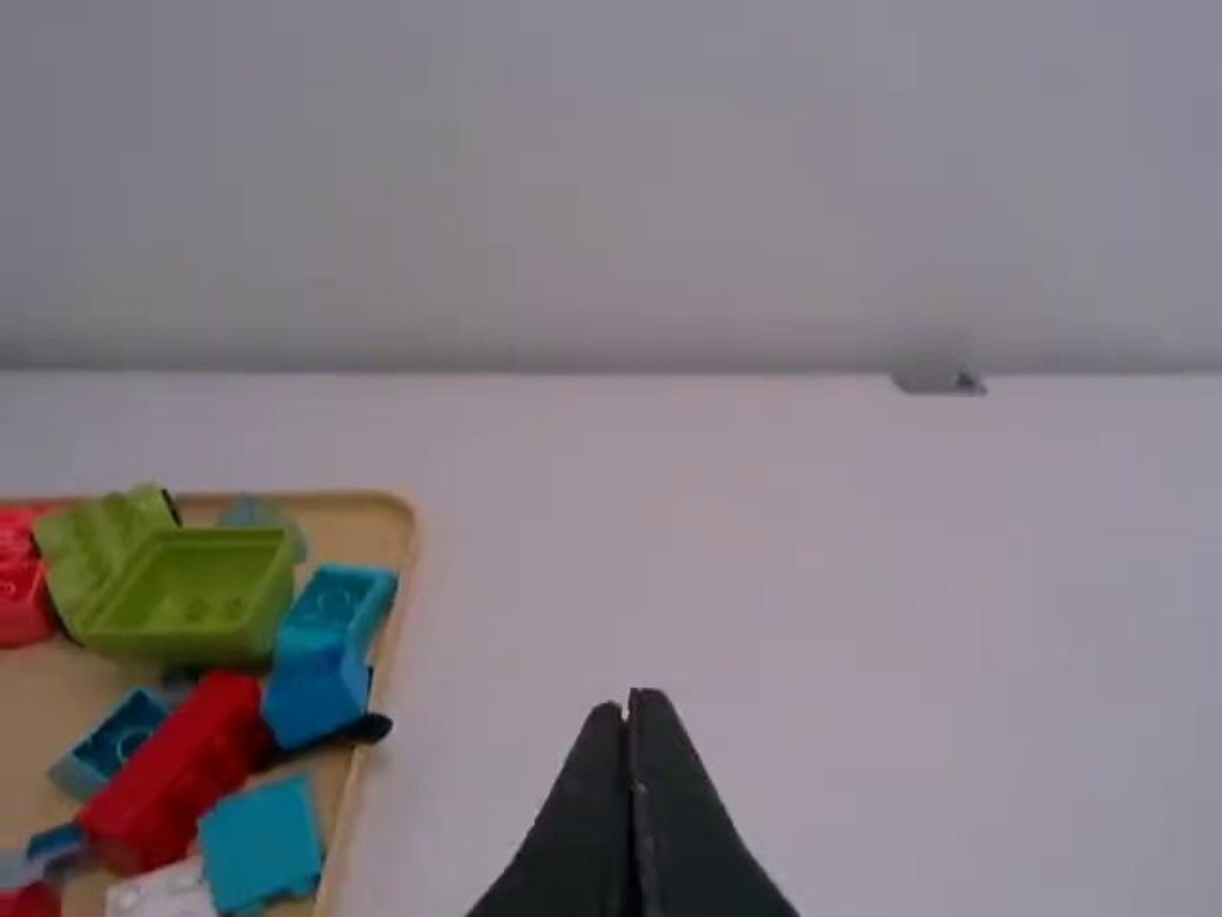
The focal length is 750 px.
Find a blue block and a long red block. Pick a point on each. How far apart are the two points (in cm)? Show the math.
Blue block: pixel (316, 658), depth ~ 29.8 cm
Long red block: pixel (184, 774), depth ~ 25.2 cm
Gap across the image ~ 3.8 cm
Depth gap = 29.8 - 25.2 = 4.6 cm
Distance = sqrt(gap across the image**2 + depth gap**2) = sqrt(3.8**2 + 4.6**2) = 6.0 cm
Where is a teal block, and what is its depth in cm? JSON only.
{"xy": [260, 845], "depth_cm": 23.8}
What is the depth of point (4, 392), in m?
0.526
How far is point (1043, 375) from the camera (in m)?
0.609
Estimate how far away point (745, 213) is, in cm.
52.9
